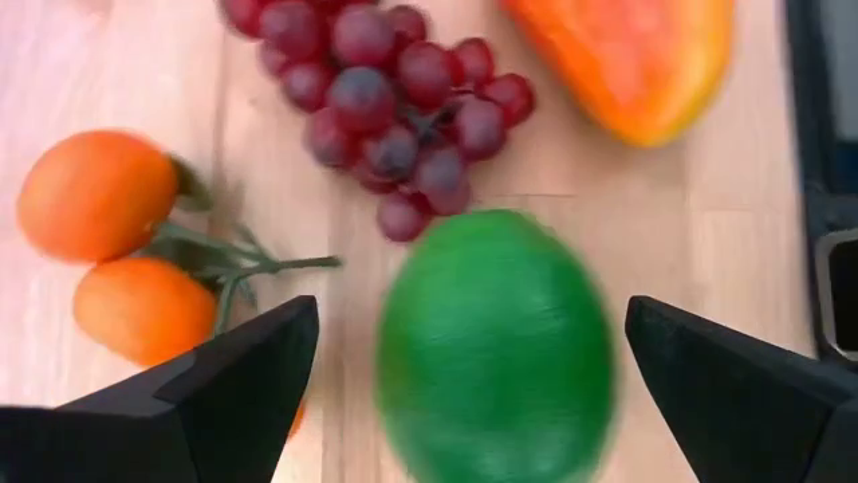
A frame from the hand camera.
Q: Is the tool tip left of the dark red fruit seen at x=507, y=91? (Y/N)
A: Y.
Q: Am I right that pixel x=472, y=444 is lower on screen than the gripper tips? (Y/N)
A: Y.
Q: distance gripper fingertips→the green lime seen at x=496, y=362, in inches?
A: 0.5in.
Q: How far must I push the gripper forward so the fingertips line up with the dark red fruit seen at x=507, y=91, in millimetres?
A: 56mm.
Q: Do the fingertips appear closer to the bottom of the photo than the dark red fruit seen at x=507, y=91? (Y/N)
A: Y.
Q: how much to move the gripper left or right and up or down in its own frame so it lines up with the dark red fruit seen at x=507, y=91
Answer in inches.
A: Right by 0.6in, up by 2.1in.
